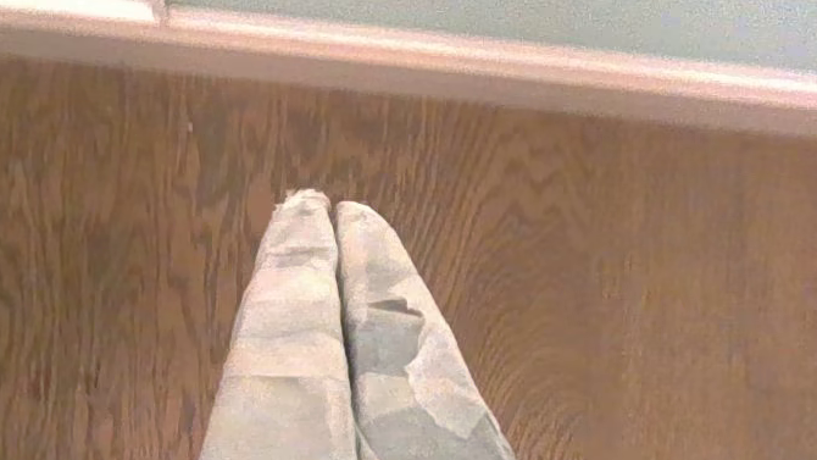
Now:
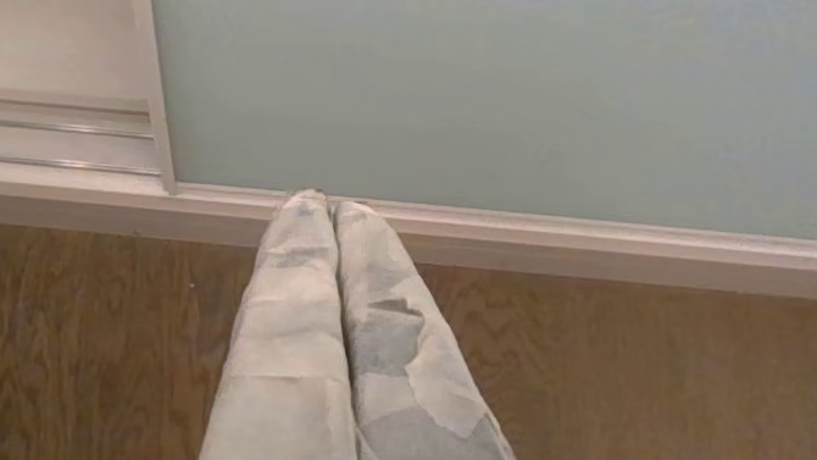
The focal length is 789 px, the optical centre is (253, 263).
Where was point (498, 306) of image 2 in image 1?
[543, 154]
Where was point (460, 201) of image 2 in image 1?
[513, 33]
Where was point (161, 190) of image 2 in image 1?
[149, 15]
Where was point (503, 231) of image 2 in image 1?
[560, 69]
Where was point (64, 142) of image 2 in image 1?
out of view
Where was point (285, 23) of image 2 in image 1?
out of view
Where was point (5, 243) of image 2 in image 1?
out of view
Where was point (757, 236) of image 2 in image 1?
out of view
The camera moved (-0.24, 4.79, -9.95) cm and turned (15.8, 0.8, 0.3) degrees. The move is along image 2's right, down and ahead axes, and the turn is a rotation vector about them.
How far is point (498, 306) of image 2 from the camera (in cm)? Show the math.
In image 1: (543, 154)
Lens distortion: small
With the camera's turn undone = (543, 154) rotated by (-15.8, -0.8, -0.3) degrees = (530, 371)
Shift in y = 371 - 306 = 65 px
Pixels from centre = 371 - 263 = 108 px
Depth = (focal length * move down - pixels from centre * move ahead) / shift = (789 * 4.79 - 108 * (-9.95)) / 65 = (3779.31 - (-1074.6)) / 65 = 4853.91 / 65 = 74.7 cm
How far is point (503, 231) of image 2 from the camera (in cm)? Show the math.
In image 1: (560, 69)
Lens distortion: small
With the camera's turn undone = (560, 69) rotated by (-15.8, -0.8, -0.3) degrees = (538, 289)
Shift in y = 289 - 231 = 58 px
Pixels from centre = 289 - 263 = 26 px
Depth = (focal length * move down - pixels from centre * move ahead) / shift = (789 * 4.79 - 26 * (-9.95)) / 58 = (3779.31 - (-258.7)) / 58 = 4038.01 / 58 = 69.6 cm
